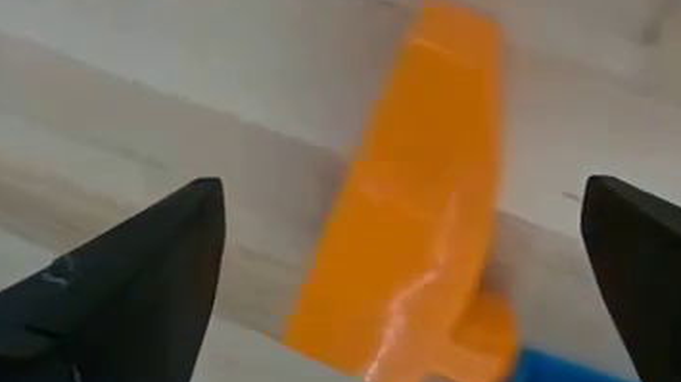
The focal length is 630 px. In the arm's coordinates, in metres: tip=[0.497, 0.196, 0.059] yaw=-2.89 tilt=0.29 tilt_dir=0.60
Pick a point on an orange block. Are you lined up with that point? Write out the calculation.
Orange block: pixel (409, 223)
Going straight down, the gripper lands at: (449, 122)
Error right in the image ≈ -0.007 m
Error up in the image ≈ -0.025 m
Image right, in the arm's axes = (cos(yaw), sin(yaw)) = (cos(-2.89), sin(-2.89)) = (-0.969, -0.249)
Image up, in the arm's axes = (-sin(yaw), cos(yaw)) = (0.249, -0.969)
Move = error right × image right + error up × image up = -0.007 × (-0.969, -0.249) + (-0.025) × (0.249, -0.969) = (0.001, 0.026) m
New position = tip + move = (0.497, 0.196) + (0.001, 0.026) = (0.498, 0.222) m
Distance to move = √(0.001² + 0.026²) = 0.026 m
Lined up (within 0.02 m)? 0.026 ≥ 0.02, so no
